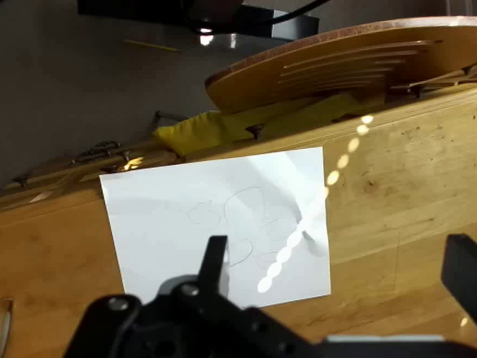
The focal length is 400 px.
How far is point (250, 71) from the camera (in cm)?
49.2
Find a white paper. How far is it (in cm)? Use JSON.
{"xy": [217, 213], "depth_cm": 51.8}
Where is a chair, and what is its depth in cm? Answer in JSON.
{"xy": [371, 60], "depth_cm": 53.8}
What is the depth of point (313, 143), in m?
0.518
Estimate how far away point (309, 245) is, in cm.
55.7
